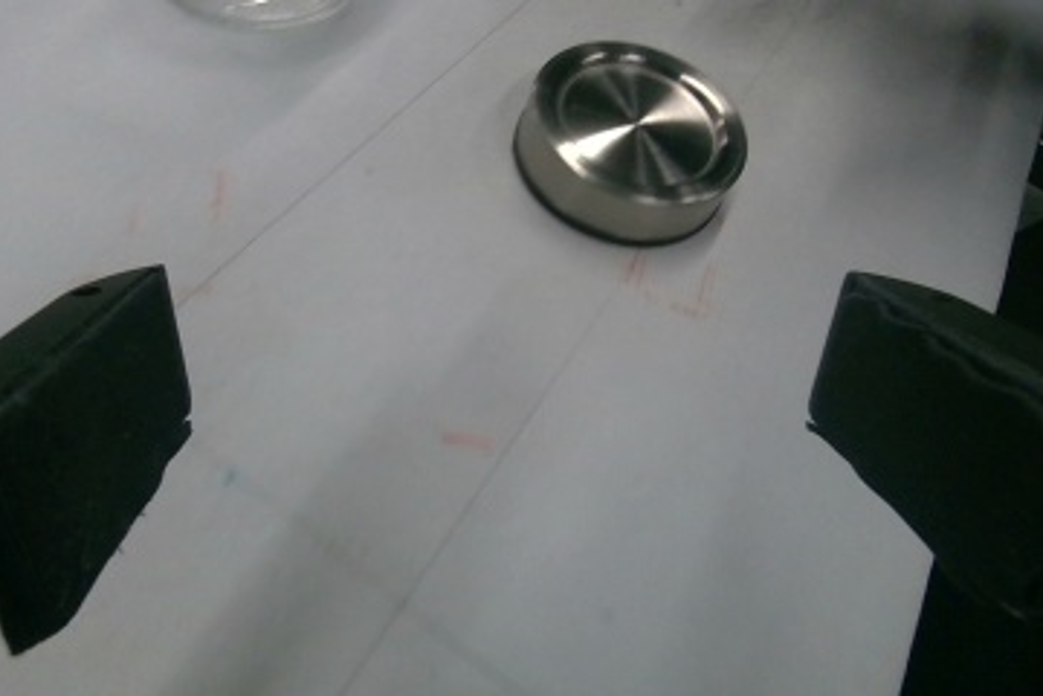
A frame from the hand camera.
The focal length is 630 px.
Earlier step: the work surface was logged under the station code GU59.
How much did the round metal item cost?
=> The photo doesn't show its price, so I can't tell.
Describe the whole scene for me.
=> A round, shiny metal object with a dark rim at its base sits on a white surface marked with thin lines and faint red marks. Two black gripper fingers reach in from the left and right sides. Part of something clear and rounded shows at the top left edge.
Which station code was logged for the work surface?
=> GU59
Estimate the distance from the camera to the lid at pixel (630, 140). (in millimeters) Roughly is fine. Number only.
=> 194
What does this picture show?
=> It shows a round silver-coloured metal object on a white surface, seen between two black gripper fingers.
The lid at pixel (630, 140) width in millimeters? Roughly is fine. Number only.
=> 67
